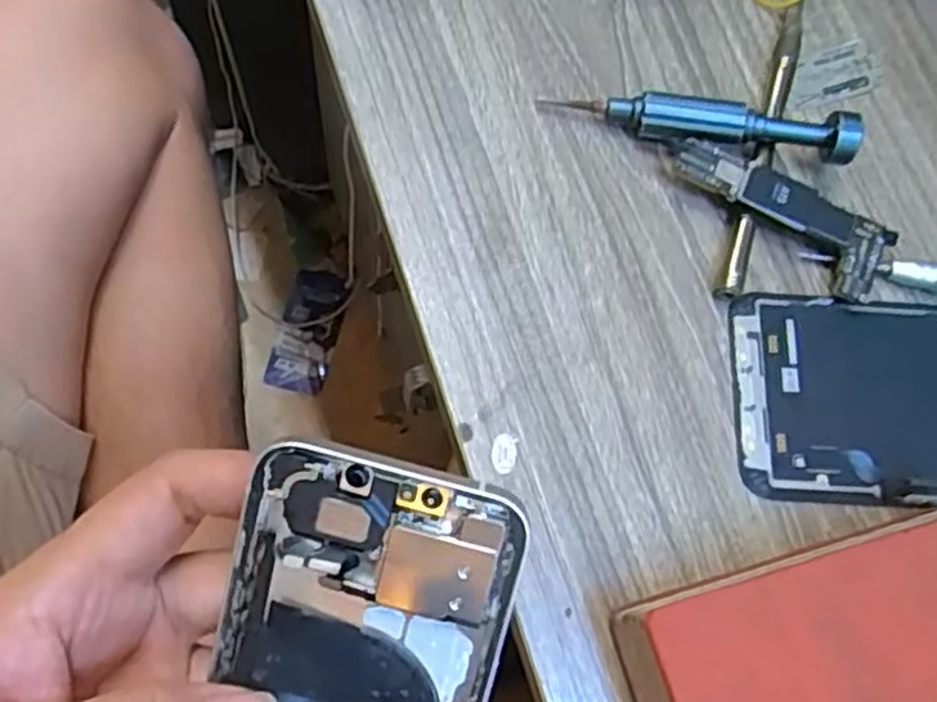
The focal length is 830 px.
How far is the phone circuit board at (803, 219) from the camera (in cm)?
27.7
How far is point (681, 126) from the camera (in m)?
0.28
